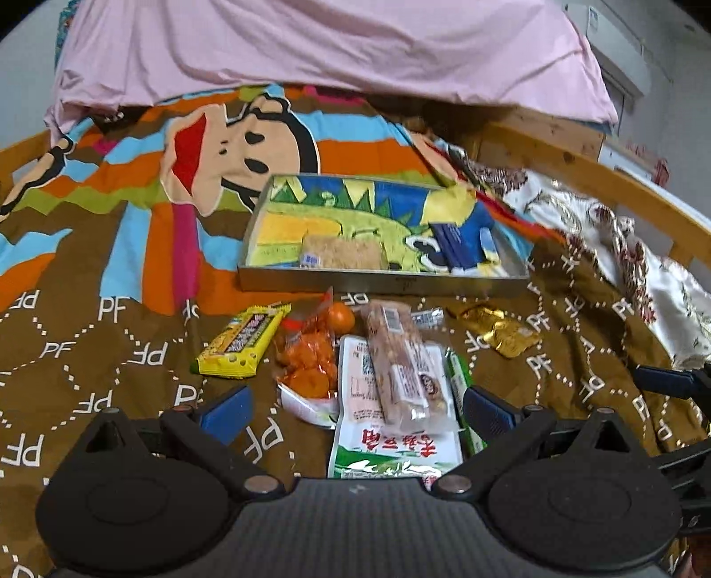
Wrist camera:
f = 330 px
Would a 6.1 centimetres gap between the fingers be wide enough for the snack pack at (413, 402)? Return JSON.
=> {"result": true}
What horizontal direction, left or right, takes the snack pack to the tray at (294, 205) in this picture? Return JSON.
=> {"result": "left"}
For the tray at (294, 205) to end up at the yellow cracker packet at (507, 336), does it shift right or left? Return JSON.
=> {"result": "right"}
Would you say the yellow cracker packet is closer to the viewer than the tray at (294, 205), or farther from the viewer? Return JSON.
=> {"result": "closer"}
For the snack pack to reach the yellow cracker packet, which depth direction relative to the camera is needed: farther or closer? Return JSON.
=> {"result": "farther"}
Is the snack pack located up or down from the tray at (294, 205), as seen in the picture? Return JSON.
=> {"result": "down"}
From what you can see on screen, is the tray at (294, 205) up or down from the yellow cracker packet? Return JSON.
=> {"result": "up"}
